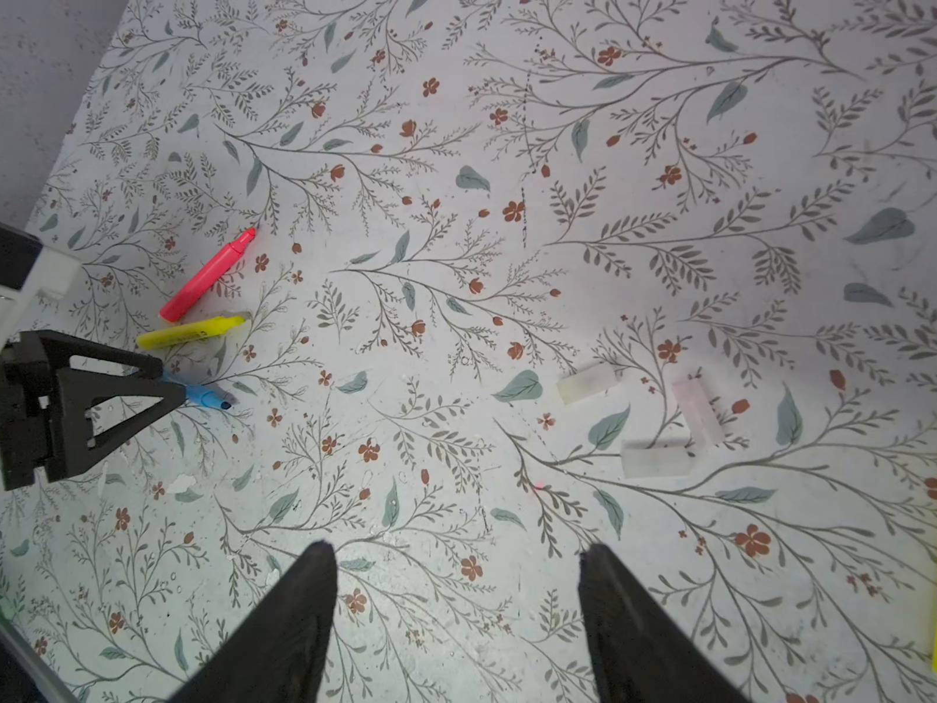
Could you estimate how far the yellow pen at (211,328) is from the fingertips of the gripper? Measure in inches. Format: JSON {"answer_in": 13.7}
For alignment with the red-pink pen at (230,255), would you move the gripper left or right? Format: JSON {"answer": "left"}
